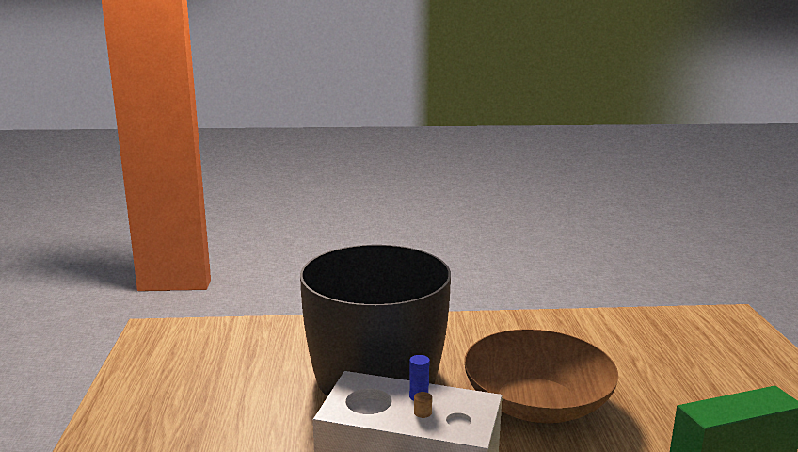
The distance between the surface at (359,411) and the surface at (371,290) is 9.9 inches.
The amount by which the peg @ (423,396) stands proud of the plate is 0.7 inches.
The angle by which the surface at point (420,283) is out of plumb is 3°.
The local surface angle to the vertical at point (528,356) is 48°.
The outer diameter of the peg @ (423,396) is 0.7 inches.
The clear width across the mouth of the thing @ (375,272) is 6.7 inches.
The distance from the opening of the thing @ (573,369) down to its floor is 1.8 inches.
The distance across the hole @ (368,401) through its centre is 1.8 inches.
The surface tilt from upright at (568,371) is 53°.
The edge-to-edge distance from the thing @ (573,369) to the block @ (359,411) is 1.1 inches.
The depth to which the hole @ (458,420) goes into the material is 0.2 inches.
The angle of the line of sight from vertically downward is 70°.
